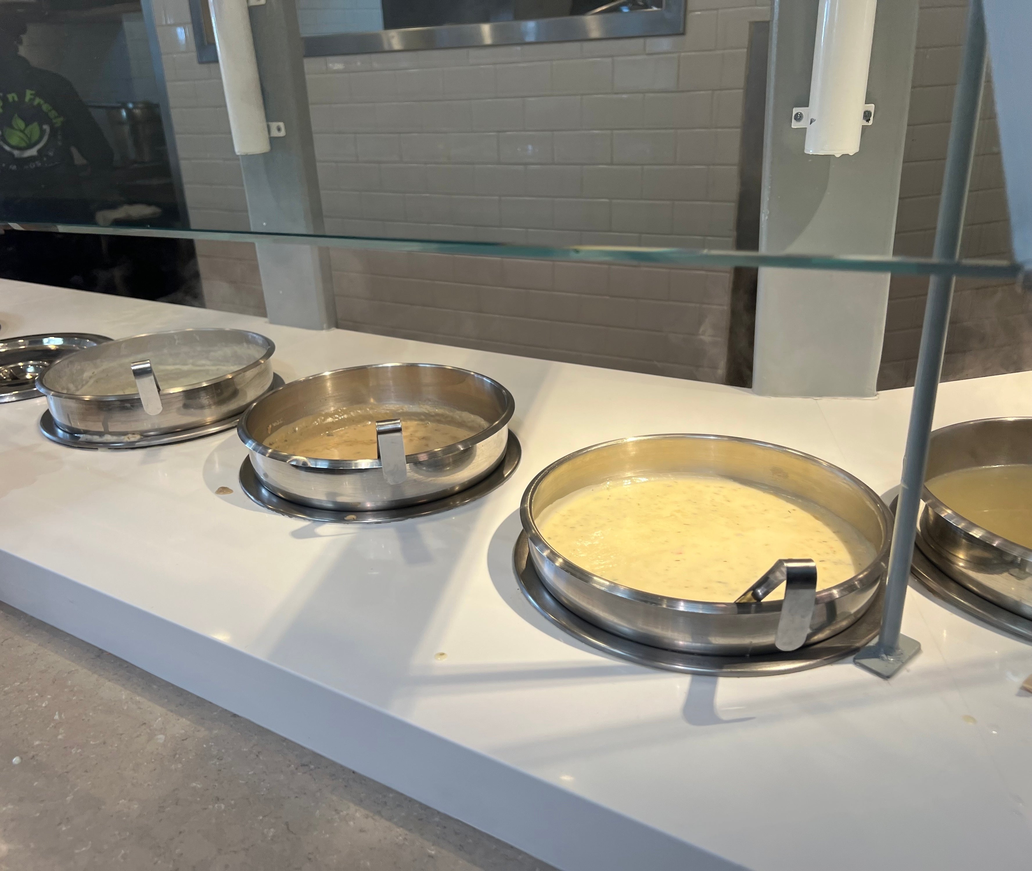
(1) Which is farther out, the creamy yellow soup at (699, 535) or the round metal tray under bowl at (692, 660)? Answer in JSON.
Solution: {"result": "creamy yellow soup"}
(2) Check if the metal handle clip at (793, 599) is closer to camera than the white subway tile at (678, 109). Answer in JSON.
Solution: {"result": true}
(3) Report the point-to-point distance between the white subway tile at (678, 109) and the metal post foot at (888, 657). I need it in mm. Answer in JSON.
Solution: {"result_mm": 1770}
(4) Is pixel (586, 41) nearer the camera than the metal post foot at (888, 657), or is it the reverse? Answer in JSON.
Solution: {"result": "metal post foot at (888, 657)"}
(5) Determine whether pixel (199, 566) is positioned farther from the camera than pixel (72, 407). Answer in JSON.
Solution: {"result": false}
